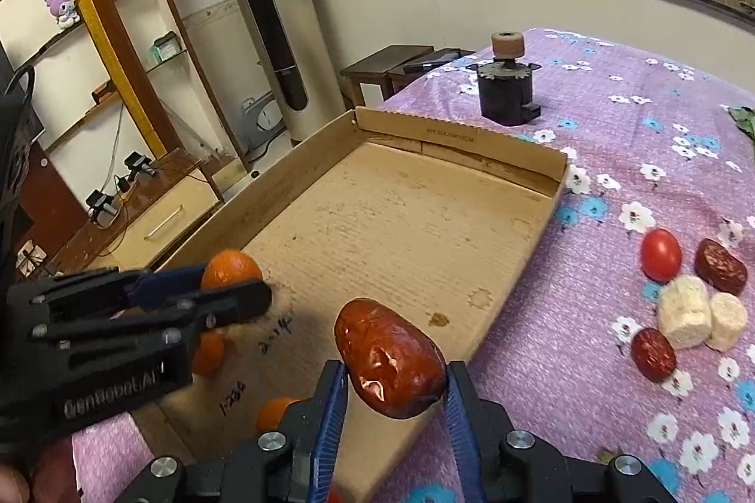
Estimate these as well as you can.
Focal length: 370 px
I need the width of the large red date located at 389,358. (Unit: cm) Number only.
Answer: 2.7
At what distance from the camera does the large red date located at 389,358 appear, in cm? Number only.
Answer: 10.4
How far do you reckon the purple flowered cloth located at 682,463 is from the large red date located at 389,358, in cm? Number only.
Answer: 16.4
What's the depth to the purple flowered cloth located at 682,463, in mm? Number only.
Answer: 124
